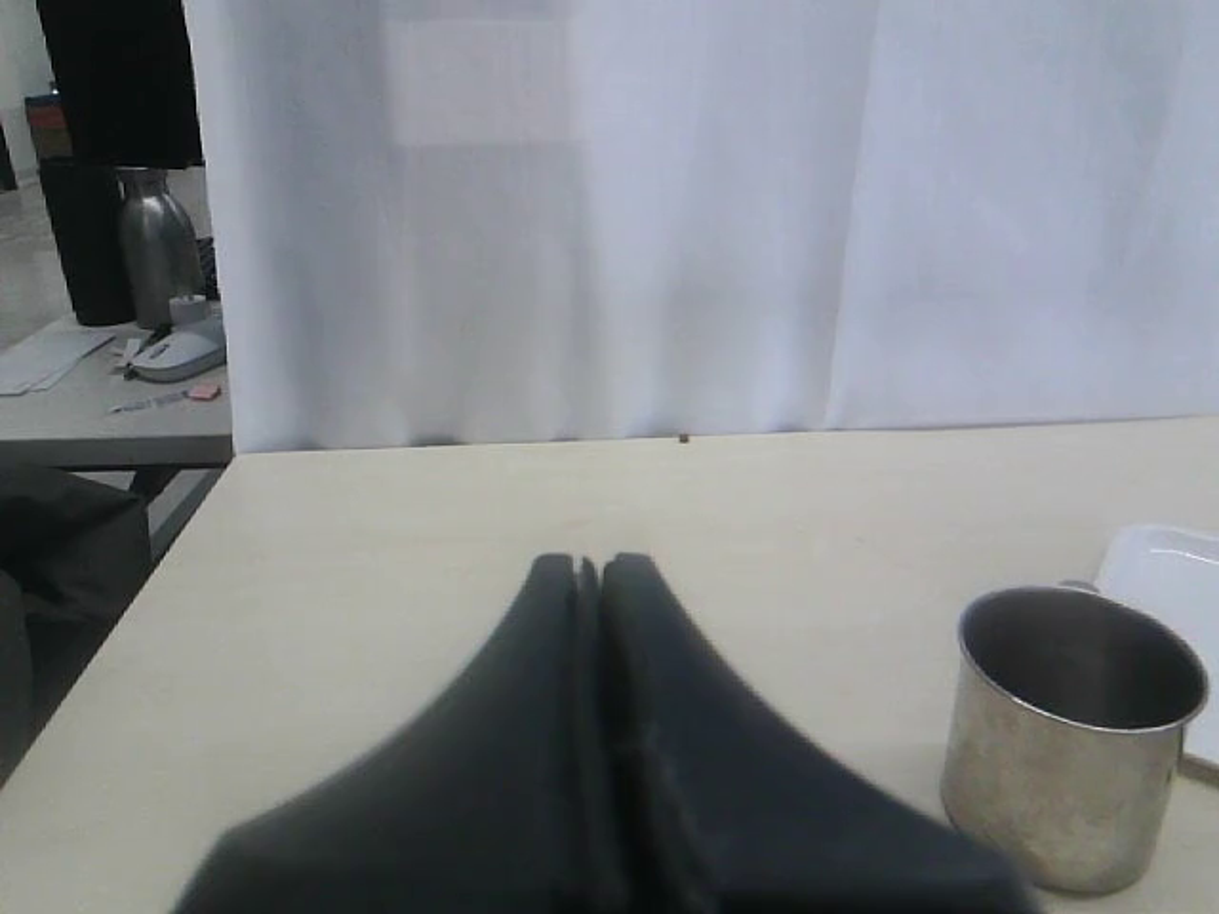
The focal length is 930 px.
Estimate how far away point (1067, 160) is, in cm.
62.4
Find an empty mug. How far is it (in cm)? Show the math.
Position in the image: (1071, 732)
Endpoints: (1013, 861), (1104, 598)
Span in pixels = sqrt((1104 - 1013)**2 + (861 - 598)**2) = 278 px
True span ~ 10.3 cm
Distance = focal length * true span / span in pixels = 930 * 10.3 / 278 = 34.5 cm
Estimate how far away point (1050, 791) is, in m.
0.328
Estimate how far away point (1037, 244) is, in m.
0.645
